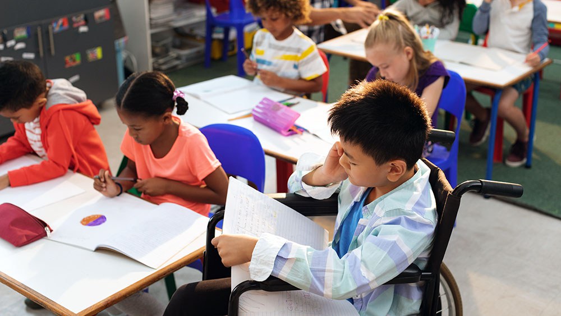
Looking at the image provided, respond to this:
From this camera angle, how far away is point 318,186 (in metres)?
1.57

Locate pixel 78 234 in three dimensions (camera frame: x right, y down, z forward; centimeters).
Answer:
(-56, 21, 164)

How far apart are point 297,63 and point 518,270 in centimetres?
137

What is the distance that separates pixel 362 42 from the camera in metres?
3.67

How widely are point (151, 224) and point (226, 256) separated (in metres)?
0.43

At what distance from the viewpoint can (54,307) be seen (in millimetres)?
1322

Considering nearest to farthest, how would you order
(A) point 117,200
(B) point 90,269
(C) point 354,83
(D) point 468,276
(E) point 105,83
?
(B) point 90,269 → (A) point 117,200 → (D) point 468,276 → (C) point 354,83 → (E) point 105,83

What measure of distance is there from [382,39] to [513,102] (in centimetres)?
138

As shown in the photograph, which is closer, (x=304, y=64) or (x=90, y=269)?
(x=90, y=269)

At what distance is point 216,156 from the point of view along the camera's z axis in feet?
6.95

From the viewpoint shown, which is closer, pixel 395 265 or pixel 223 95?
pixel 395 265

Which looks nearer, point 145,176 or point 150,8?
point 145,176

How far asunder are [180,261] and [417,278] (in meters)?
0.58

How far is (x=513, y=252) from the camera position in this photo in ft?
8.70

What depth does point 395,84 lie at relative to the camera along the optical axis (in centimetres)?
136

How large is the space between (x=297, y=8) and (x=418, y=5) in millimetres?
1287

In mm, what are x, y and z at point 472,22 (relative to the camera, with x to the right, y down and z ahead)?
(1252, -885, 3857)

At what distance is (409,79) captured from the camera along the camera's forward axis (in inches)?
95.0

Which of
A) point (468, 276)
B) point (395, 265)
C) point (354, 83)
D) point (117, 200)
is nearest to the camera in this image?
point (395, 265)

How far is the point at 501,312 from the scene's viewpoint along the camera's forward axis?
2266 millimetres

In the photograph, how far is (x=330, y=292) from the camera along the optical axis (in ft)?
4.02

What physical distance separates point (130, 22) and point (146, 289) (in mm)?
2984

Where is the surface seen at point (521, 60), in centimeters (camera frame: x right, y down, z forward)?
(132, -53, 325)
